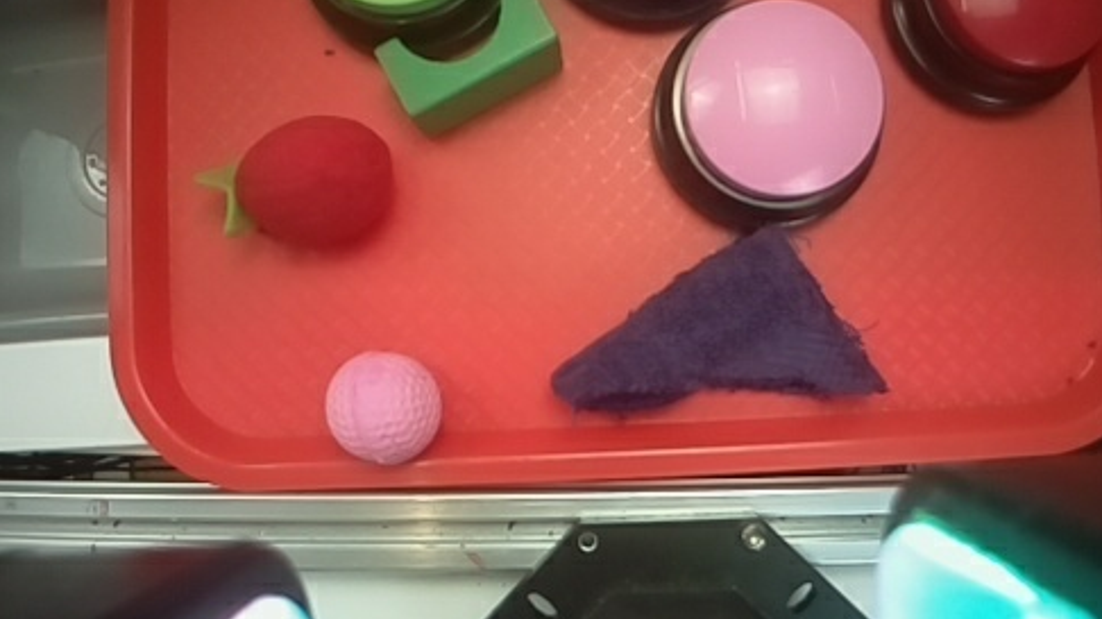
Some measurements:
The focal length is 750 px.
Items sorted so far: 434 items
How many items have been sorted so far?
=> So far, 434 items have been sorted.
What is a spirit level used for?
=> A spirit level is used to check whether a surface is perfectly horizontal or vertical.
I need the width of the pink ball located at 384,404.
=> 4.1 cm.
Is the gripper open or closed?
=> It looks open.
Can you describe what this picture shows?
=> A red tray holds a purple cloth, a pink ball, a red toy with green leaves, a green block and several round push buttons, with parts of a gripper at the bottom edge.
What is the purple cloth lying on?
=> The red tray.
